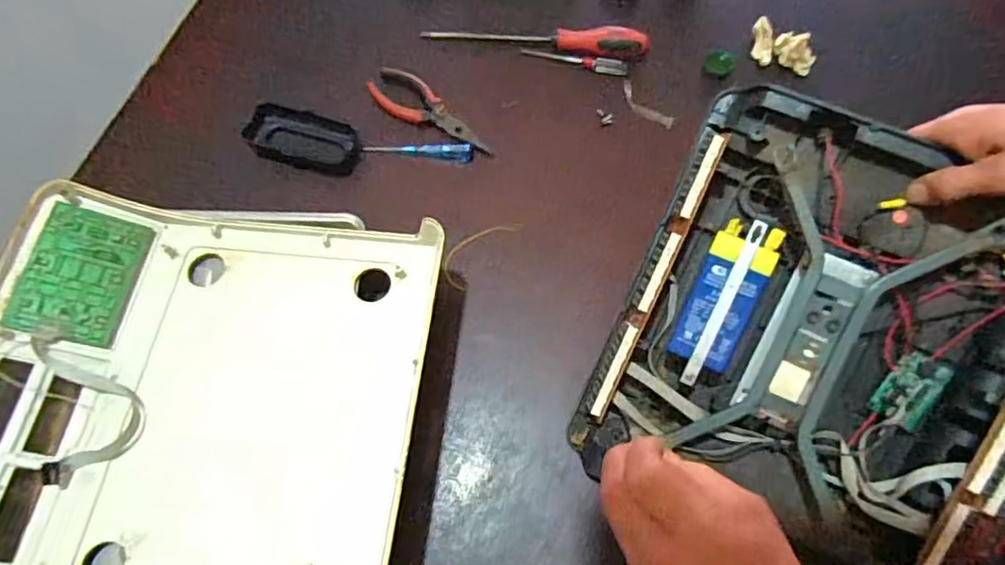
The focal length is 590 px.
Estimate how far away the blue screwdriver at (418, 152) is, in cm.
61.5
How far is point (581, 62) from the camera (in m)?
0.66
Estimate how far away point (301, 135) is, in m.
0.60
